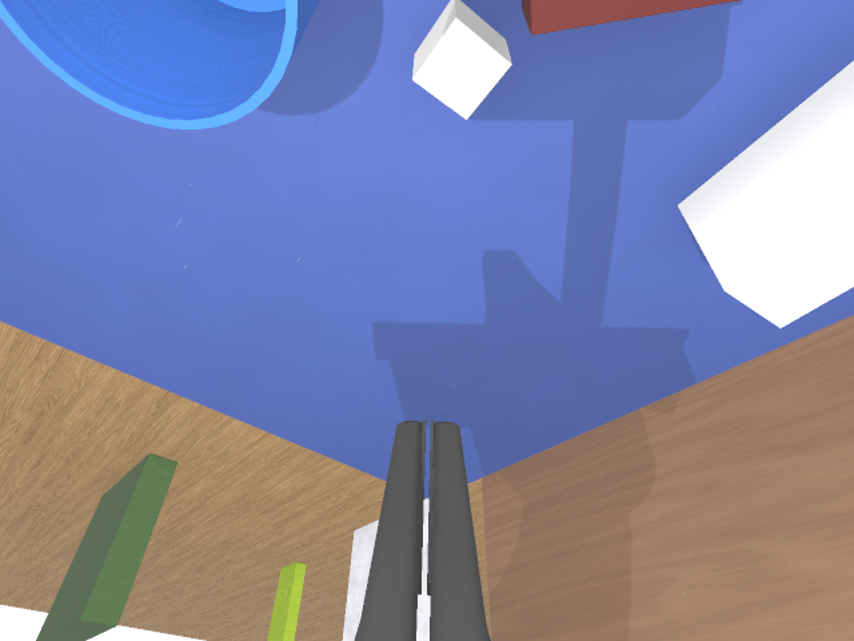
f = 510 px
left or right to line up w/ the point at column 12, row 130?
left
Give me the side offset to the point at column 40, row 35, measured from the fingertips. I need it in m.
left: 0.107 m
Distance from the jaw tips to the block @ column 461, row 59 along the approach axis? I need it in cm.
16.1 cm
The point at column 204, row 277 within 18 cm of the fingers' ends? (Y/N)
N
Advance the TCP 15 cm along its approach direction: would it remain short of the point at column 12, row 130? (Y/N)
Y
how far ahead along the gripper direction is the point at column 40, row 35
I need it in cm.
9.1 cm
